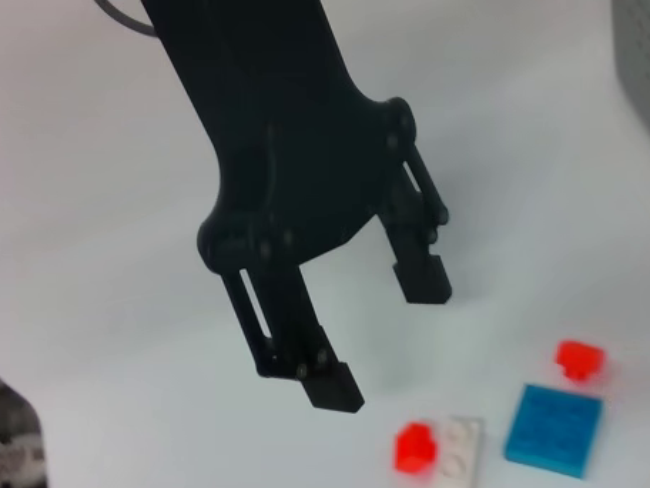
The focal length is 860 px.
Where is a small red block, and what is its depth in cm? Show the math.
Location: (416, 448)
Edges: (415, 423), (415, 474)
Apparent size = 474 - 423 = 51 px
Actual size ≈ 2.0 cm
Depth = focal length × actual size / apparent size = 860 × 2.0 / 51 = 33.7 cm
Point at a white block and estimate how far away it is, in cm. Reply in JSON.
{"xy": [462, 455], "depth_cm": 34.3}
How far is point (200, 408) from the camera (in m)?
0.391
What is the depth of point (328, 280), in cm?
41.1
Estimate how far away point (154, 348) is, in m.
0.417
